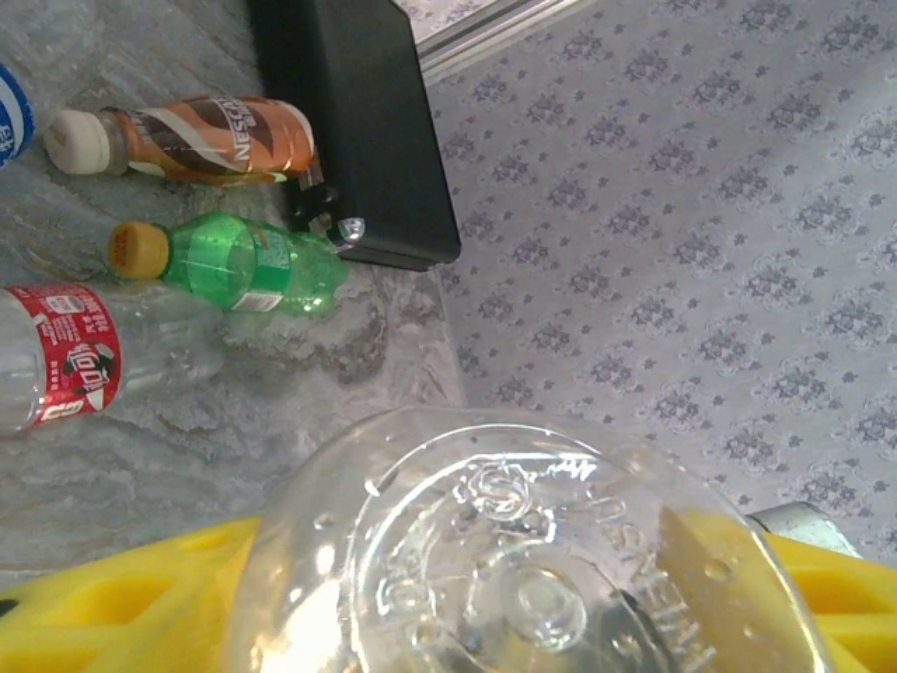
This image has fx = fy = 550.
For the brown bottle at x=196, y=138 and the black case, which is farther from the camera?
=> the black case
I'd like the real length of the brown bottle at x=196, y=138, please.
=> approx. 16.7 cm
How wide is the brown bottle at x=196, y=138, for grasping purposes?
=> approx. 4.6 cm
Could you estimate how far the green bottle at x=238, y=264 is from the camera?
=> approx. 32.4 cm
